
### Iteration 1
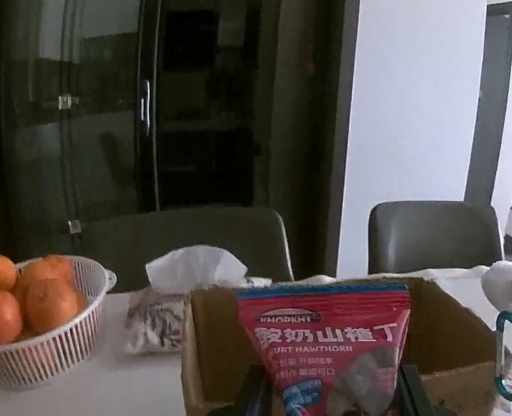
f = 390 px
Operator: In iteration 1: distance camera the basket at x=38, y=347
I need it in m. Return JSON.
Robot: {"estimate_m": 0.395}

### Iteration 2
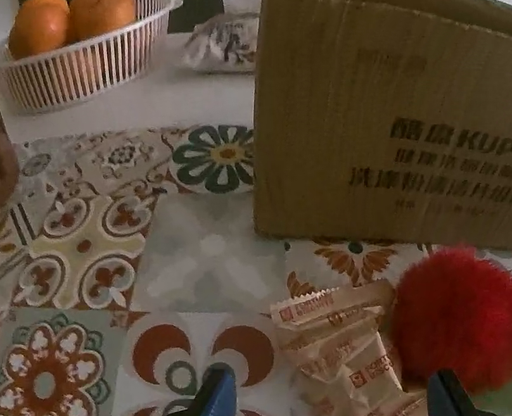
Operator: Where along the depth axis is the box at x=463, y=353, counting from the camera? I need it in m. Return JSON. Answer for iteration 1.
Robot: {"estimate_m": 0.286}
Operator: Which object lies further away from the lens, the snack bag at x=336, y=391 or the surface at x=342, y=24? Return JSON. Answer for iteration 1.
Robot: {"estimate": "surface at x=342, y=24"}
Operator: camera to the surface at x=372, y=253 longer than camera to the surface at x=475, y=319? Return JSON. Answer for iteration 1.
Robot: {"estimate": true}
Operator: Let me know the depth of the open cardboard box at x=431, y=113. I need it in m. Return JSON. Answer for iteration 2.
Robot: {"estimate_m": 0.179}
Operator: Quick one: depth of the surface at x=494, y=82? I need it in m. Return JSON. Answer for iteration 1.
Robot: {"estimate_m": 2.657}
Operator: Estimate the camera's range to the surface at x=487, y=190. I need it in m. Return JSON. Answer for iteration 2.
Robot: {"estimate_m": 0.207}
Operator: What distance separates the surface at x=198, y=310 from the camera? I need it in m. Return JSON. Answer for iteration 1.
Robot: {"estimate_m": 0.337}
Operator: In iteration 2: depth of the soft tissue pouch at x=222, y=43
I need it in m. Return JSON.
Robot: {"estimate_m": 0.418}
